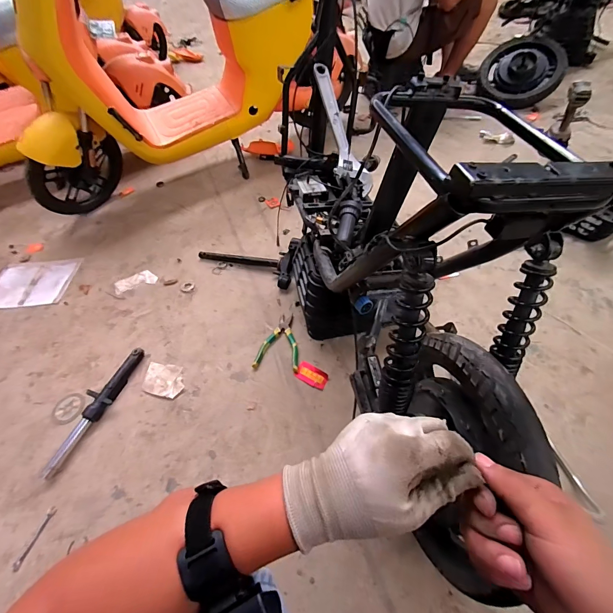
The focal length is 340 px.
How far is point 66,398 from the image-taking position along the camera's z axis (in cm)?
96.0

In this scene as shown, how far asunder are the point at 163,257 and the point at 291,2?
108.8 cm

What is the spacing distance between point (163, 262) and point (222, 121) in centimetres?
72.6

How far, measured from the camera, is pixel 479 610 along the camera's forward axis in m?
0.603

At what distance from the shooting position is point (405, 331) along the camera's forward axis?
45.8 cm

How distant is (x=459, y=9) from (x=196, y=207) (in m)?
1.566

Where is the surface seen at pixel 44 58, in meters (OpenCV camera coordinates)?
(-0.864, -0.818, 1.108)

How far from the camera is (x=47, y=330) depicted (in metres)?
1.148

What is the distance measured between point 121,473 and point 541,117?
2.522 m

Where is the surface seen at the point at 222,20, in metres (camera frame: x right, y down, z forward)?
(-0.312, -1.069, 1.255)

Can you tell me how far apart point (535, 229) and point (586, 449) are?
0.710m

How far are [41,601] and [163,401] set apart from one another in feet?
2.320

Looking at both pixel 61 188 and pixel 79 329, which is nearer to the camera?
pixel 79 329

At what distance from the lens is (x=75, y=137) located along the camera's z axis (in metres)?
1.316

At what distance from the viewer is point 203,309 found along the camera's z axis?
1128mm

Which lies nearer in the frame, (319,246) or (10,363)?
(319,246)

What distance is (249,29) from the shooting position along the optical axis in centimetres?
130.2

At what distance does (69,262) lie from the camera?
138.9 cm

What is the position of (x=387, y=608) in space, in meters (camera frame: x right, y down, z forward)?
(0.149, 0.553, 0.616)

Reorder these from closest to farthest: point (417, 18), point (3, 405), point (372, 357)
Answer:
point (372, 357) → point (3, 405) → point (417, 18)

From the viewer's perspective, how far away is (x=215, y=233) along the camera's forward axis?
1405 millimetres

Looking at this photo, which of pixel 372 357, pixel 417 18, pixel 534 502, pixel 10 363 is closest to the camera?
pixel 534 502

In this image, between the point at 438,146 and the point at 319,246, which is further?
the point at 438,146
